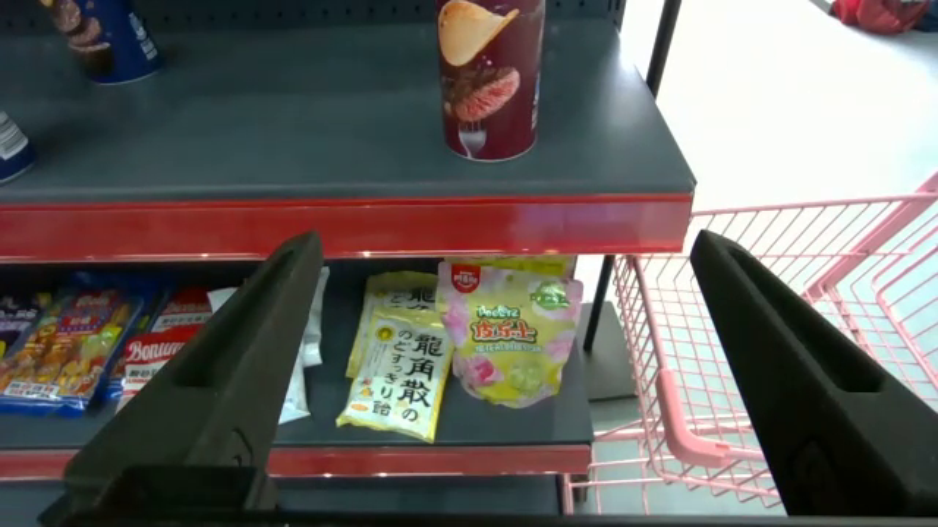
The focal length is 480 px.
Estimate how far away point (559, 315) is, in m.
0.54
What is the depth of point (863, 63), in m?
2.50
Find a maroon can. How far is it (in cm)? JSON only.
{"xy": [490, 30], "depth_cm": 26.1}
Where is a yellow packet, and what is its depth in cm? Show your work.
Pixel: (396, 395)
Endpoints: (385, 429), (411, 310)
Size in the image = sqrt((411 - 385)^2 + (429 - 310)^2) = 122 px
True size ≈ 17.7 cm
Depth = focal length * true size / size in the image = 480 * 17.7 / 122 = 69.6 cm
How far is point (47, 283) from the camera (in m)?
0.80
